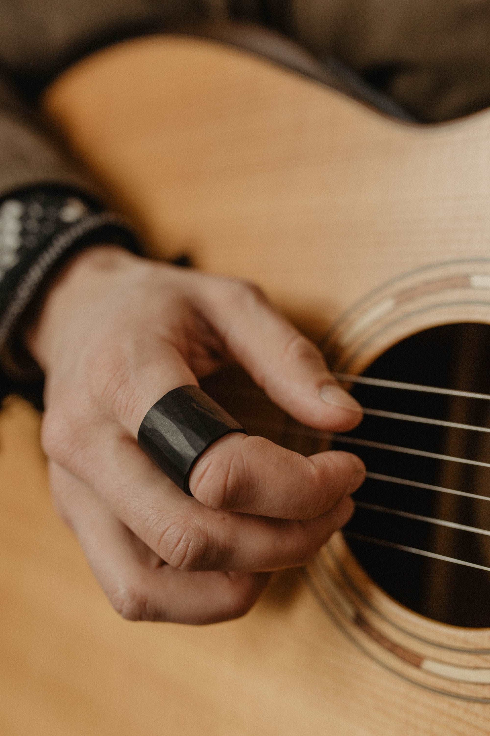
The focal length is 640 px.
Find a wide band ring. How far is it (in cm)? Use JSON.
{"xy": [183, 431], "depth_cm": 16.9}
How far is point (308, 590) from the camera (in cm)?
23.0
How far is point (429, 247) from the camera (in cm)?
22.6
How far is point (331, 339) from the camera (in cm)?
24.0
